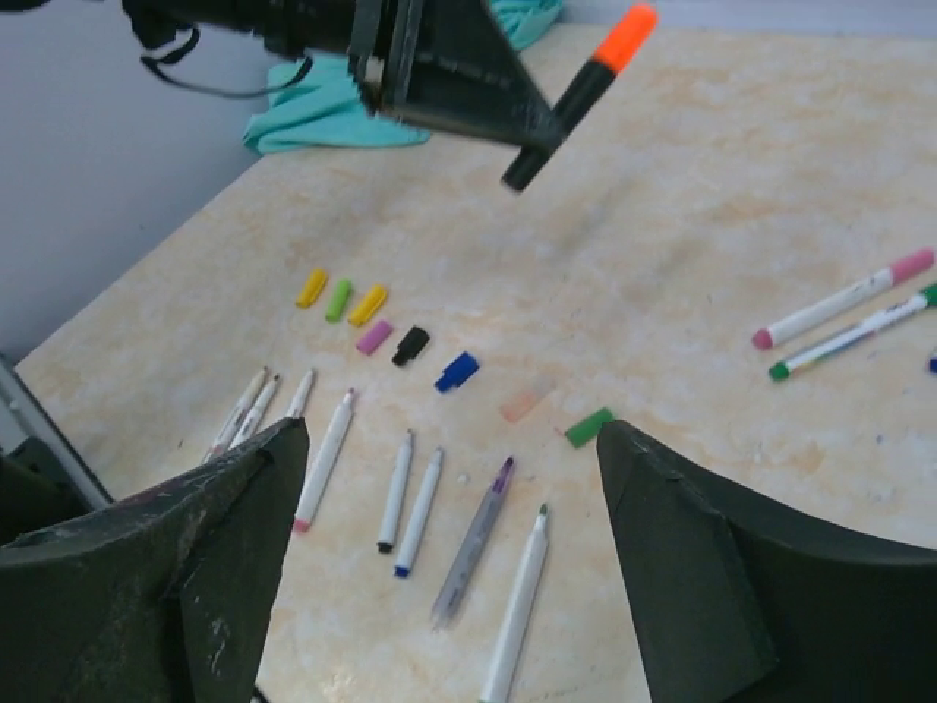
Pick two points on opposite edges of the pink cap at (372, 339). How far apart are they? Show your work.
Real span ≈ 3.2 cm
Edges: (360, 352), (388, 324)
Span in pixels = √((388 − 360)² + (352 − 324)²) = 40 px
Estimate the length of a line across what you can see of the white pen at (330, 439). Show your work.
Real span ≈ 10.6 cm
Edges: (296, 530), (350, 390)
Span in pixels = √((350 − 296)² + (530 − 390)²) = 150 px
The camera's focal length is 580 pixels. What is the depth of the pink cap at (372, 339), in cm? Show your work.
Distance from the camera = focal length × real span / span in pixels = 580 × 3.2 / 40 = 46.4 cm
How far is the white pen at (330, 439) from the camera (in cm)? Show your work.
Distance from the camera = focal length × real span / span in pixels = 580 × 10.6 / 150 = 41.0 cm
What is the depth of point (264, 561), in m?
0.118
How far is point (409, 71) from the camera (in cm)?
24.7
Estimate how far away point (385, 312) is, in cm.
47.9
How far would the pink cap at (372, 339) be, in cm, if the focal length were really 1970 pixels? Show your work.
Distance from the camera = focal length × real span / span in pixels = 1970 × 3.2 / 40 = 157.6 cm
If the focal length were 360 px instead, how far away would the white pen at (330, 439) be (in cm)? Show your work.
Distance from the camera = focal length × real span / span in pixels = 360 × 10.6 / 150 = 25.4 cm
